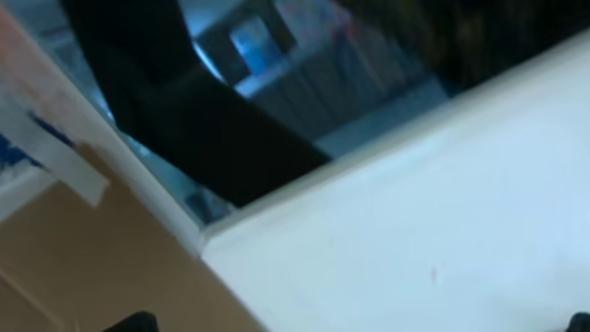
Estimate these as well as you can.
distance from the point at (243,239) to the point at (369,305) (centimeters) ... 23.0
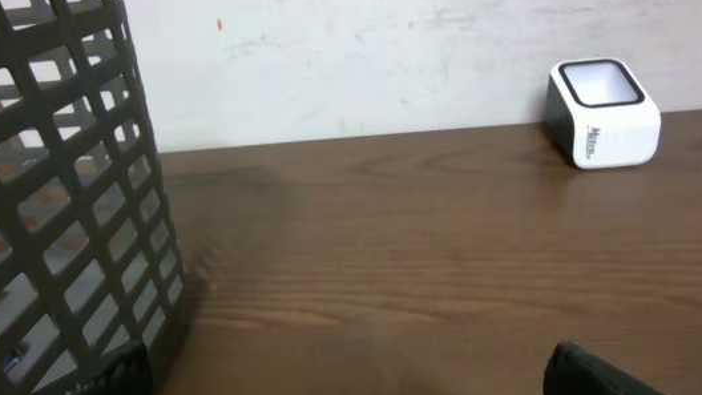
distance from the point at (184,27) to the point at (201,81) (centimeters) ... 7.1
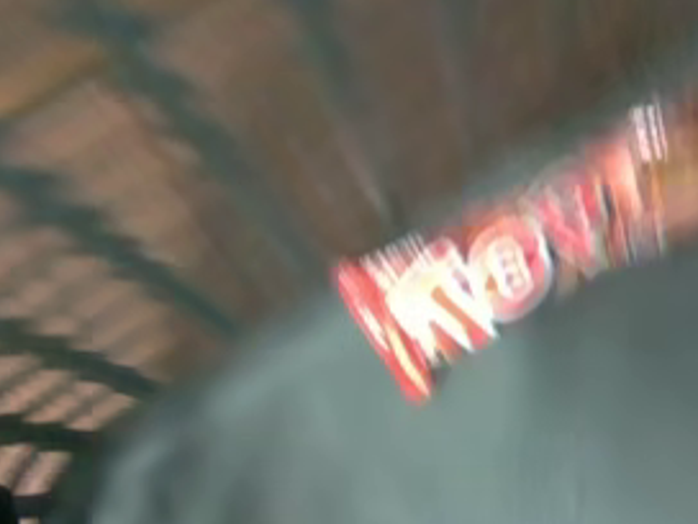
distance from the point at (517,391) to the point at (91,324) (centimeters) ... 15.0
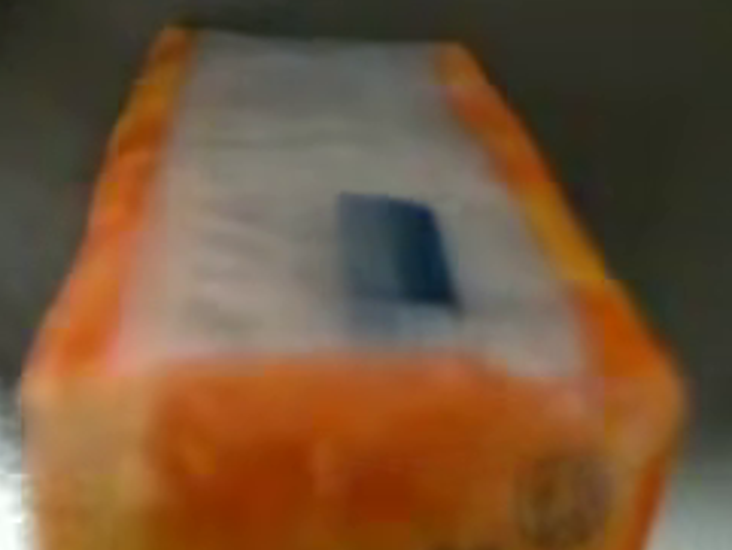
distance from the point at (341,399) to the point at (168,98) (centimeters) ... 3.2
